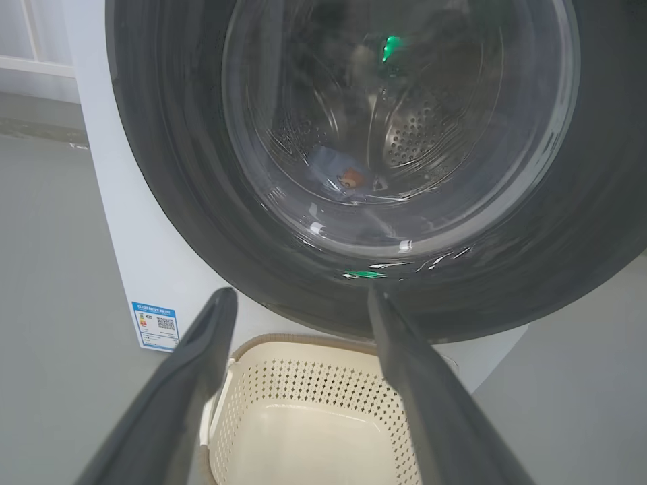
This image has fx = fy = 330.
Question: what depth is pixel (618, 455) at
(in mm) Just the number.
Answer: 539

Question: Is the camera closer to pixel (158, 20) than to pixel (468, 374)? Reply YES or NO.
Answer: YES

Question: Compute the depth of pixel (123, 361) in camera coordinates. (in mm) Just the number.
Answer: 521

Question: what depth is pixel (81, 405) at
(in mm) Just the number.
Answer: 453

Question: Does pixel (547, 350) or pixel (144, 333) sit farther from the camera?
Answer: pixel (547, 350)

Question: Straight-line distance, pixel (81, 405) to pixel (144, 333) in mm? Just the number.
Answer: 127

